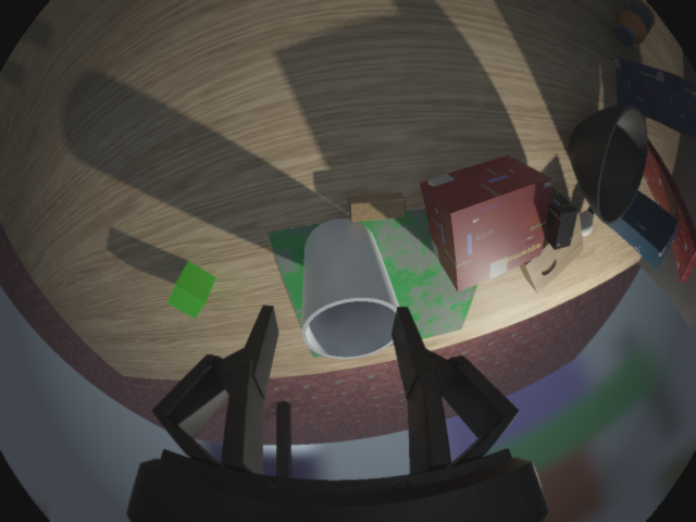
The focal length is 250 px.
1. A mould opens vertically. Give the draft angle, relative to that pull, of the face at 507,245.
90°
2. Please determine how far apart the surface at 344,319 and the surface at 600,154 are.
307 millimeters
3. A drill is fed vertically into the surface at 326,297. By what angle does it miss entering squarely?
90°
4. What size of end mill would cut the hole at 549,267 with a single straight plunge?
31 millimeters
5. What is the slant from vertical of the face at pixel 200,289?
0°
